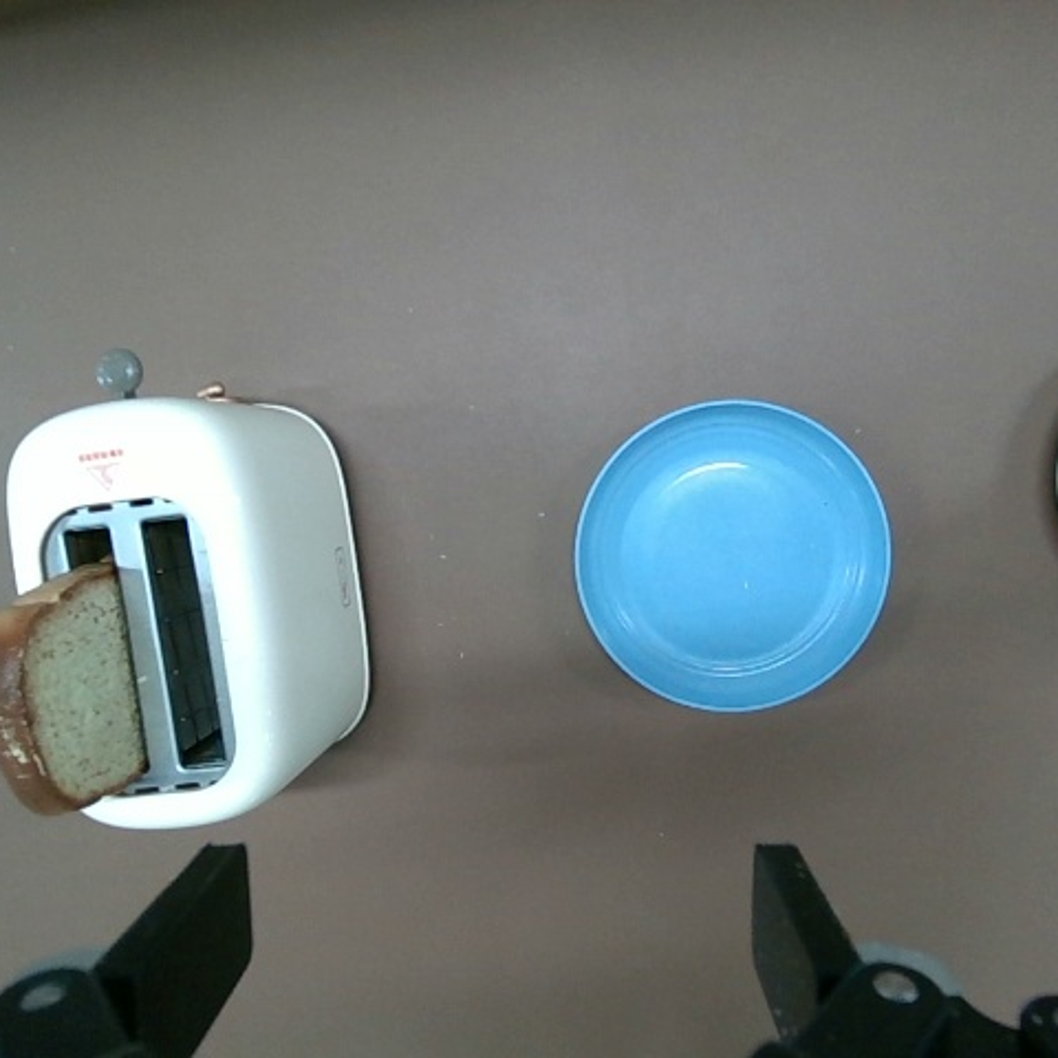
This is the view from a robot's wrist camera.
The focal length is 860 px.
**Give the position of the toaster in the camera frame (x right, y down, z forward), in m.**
(-0.171, -0.021, 0.419)

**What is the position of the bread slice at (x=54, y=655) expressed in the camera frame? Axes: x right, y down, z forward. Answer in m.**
(-0.223, 0.052, 0.376)

